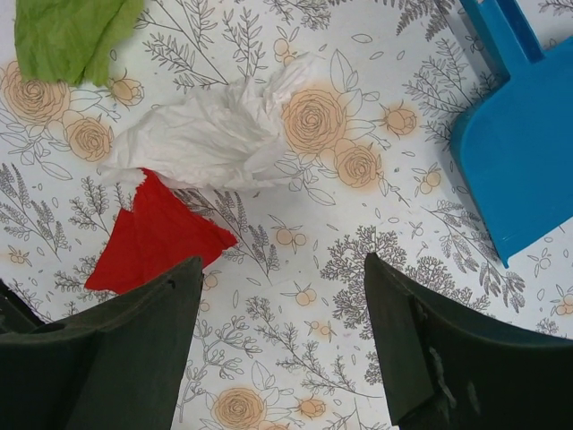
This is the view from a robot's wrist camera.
1. Looking at this photo, what's the depth of the blue dustpan seen at (519, 152)? [cm]
The blue dustpan seen at (519, 152) sits about 22.9cm away.
2. Which object lies further away from the lens, the white scrap seen at (216, 134) or point (516, 280)?
I'd go with point (516, 280).
3. the red scrap seen at (153, 243) vs point (304, 398), which is further away
Point (304, 398) is farther.
4. What is the true 3D distance from the blue dustpan seen at (519, 152) to point (53, 16)? [cm]
Around 29.7cm, point to point.
5. Looking at this photo, would you say point (412, 323) is nearer to the camera than point (18, 170)? Reply YES or NO.
YES
6. Give me the range from the camera to point (237, 191). [cm]
23.2cm.
7. Find the real distance, not the image one, between the red scrap seen at (153, 243) and the white scrap seen at (216, 134). [cm]
approx 7.9cm
